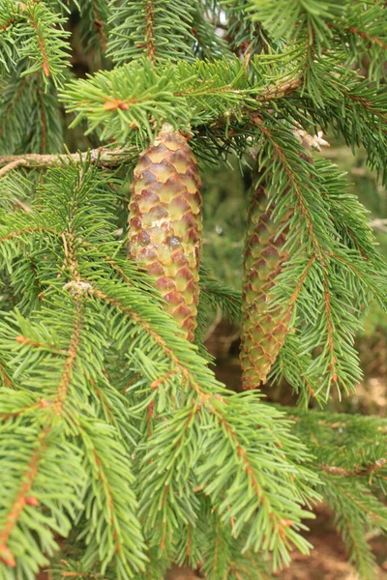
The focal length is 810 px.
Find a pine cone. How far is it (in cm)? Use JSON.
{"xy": [169, 223], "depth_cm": 42.0}
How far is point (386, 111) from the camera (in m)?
0.419
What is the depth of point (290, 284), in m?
0.426
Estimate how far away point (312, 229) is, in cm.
43.7
